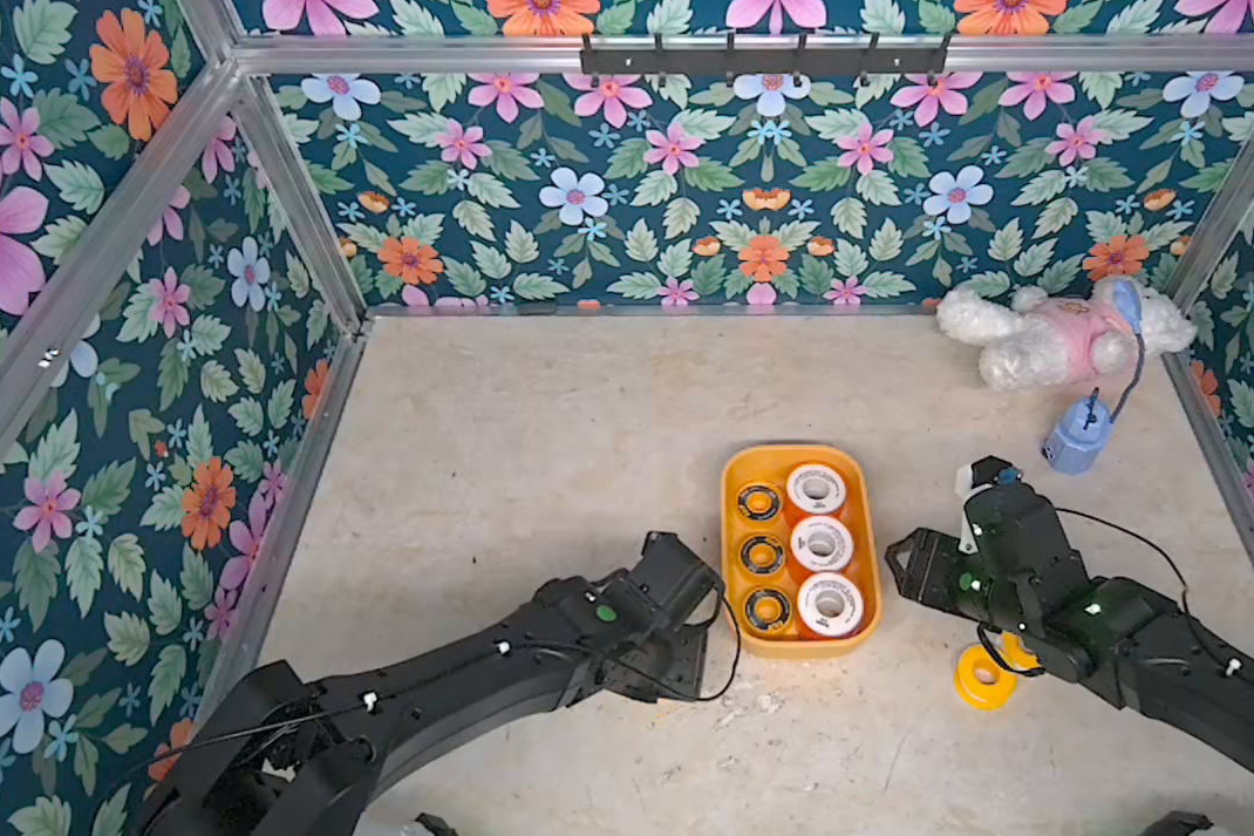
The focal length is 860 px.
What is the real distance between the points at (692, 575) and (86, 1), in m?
0.729
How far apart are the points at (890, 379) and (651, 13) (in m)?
0.548
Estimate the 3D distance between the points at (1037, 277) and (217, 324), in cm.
105.4
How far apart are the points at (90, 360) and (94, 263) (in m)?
0.102
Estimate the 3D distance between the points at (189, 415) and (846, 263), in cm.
82.6
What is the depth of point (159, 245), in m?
0.865
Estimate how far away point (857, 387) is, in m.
1.135
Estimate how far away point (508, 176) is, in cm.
109.6
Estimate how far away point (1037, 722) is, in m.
0.866
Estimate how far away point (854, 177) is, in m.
1.099
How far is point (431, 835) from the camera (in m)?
0.661
